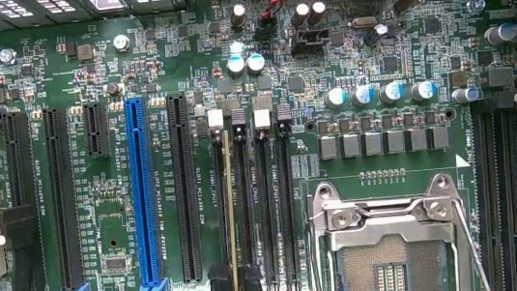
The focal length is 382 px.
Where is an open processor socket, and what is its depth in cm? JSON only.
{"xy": [390, 275], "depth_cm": 18.3}
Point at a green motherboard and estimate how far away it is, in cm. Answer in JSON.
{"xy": [193, 49], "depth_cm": 18.7}
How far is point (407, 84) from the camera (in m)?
0.182
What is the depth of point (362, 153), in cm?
18.3
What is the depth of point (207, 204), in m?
0.189
